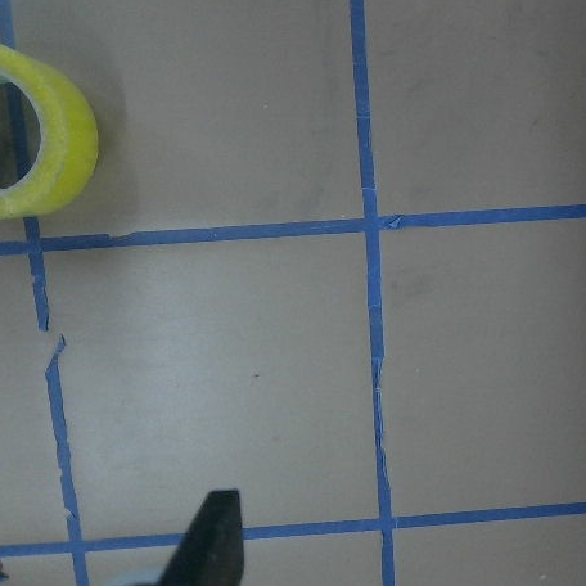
**Question:** Compute the distance along the gripper's forward axis from the finger tips to the tape located at column 70, row 154. Reply in plain English.
**Answer:** 23.3 centimeters.

**Question:** Is the tape located at column 70, row 154 left or right of the gripper, and by how much? Reply in plain English.
**Answer:** Just about 20.7 centimeters to the left.

